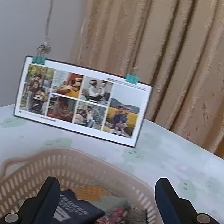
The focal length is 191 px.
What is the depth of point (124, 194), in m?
0.23
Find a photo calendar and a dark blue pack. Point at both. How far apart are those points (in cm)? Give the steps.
Photo calendar: pixel (82, 101), depth ~ 40.2 cm
Dark blue pack: pixel (76, 212), depth ~ 16.3 cm
Gap in the image plane ~ 14.1 cm
Depth gap = 40.2 - 16.3 = 23.9 cm
Straight-line distance = sqrt(gap in the image plane**2 + depth gap**2) = sqrt(14.1**2 + 23.9**2) = 27.7 cm
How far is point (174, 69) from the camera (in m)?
0.80
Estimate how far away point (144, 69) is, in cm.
87.1
